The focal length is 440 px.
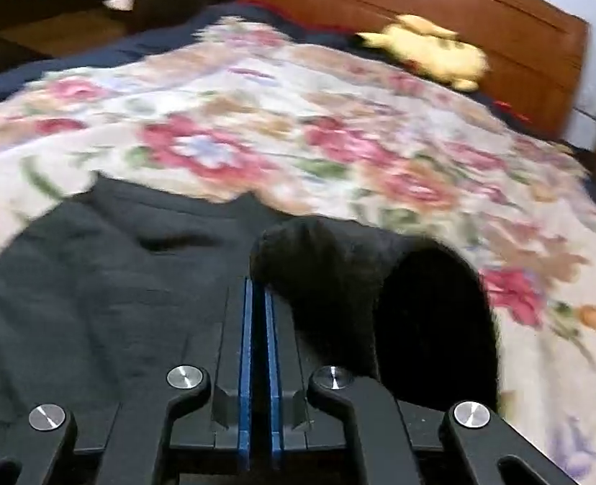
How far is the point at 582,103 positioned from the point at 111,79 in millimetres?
1825

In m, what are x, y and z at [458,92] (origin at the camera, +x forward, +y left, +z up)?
(1.653, -0.624, 0.555)

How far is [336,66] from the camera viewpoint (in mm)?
1517

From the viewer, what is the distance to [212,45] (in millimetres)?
1374

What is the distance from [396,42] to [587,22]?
2.871 feet

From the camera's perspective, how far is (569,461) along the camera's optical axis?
0.41 m

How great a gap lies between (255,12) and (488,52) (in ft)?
3.17

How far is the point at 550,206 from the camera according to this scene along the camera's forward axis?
992 mm

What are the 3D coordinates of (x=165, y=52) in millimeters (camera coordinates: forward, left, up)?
(1214, 374, 533)

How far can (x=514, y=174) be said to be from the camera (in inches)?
46.04

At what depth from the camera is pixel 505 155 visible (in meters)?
1.31

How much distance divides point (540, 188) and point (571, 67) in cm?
90.0

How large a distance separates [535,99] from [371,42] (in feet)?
2.40

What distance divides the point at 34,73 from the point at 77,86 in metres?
0.11

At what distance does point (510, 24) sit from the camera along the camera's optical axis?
1619 mm

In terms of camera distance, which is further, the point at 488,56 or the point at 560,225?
the point at 488,56

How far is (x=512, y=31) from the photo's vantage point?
162.7cm

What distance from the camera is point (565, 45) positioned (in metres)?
1.58

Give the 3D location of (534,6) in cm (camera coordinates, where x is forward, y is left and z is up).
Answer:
(156.8, -100.0, 93.0)

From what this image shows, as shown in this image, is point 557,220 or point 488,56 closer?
point 557,220
